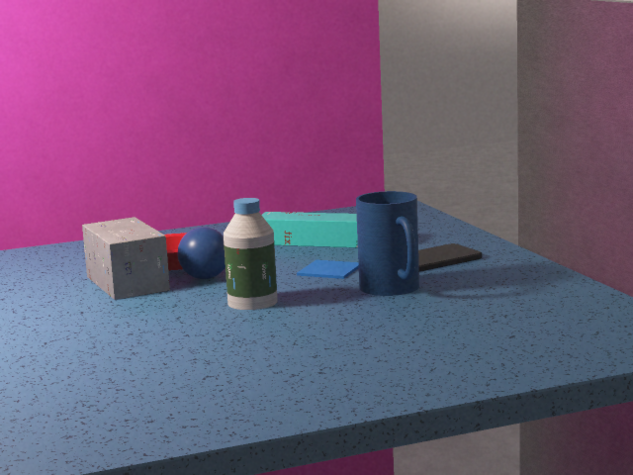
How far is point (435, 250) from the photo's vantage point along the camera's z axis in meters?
1.635

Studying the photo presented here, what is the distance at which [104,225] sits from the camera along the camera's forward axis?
5.219ft

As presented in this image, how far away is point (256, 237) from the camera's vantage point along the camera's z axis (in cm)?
142.7

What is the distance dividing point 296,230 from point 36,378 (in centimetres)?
55.5

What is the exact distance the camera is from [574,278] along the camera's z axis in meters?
1.509

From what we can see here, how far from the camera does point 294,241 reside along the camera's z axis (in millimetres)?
1726

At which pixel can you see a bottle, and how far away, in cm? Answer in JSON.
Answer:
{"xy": [249, 258], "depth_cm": 143.1}

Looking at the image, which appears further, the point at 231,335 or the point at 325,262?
the point at 325,262

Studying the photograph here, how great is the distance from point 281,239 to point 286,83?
1.301ft

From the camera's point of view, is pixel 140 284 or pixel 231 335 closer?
pixel 231 335

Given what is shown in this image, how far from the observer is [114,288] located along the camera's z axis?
4.940 ft

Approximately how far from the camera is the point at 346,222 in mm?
1696

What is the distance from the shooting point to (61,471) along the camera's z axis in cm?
103.0

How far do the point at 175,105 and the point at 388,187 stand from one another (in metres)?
3.756

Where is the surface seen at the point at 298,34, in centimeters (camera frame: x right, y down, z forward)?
(-3.0, -33.3, 202.1)

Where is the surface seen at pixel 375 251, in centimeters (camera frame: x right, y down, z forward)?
(7.0, 1.7, 146.6)

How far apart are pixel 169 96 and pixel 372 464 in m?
0.771

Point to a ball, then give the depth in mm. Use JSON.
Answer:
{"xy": [202, 252], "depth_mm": 1547}

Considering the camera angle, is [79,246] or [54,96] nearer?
[79,246]
